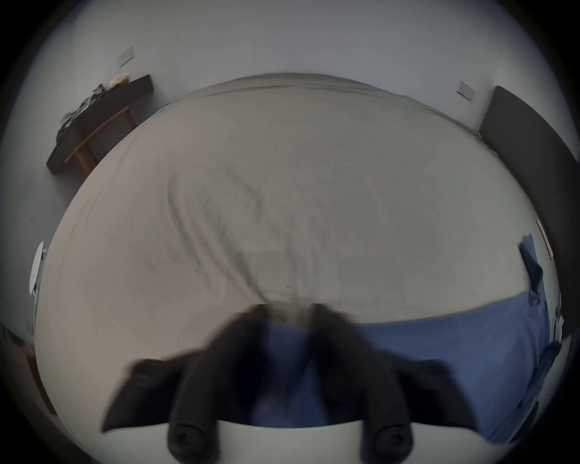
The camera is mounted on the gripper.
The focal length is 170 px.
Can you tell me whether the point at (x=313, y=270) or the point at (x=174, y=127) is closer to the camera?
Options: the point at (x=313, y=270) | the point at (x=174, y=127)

the point at (x=313, y=270)

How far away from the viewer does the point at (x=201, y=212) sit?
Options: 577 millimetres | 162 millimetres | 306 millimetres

162 millimetres

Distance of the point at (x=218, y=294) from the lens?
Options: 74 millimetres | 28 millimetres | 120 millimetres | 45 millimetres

120 millimetres

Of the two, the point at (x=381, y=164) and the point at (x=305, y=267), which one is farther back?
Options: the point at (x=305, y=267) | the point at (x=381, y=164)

the point at (x=381, y=164)

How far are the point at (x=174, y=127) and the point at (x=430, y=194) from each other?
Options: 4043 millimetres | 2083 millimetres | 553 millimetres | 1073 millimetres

553 millimetres

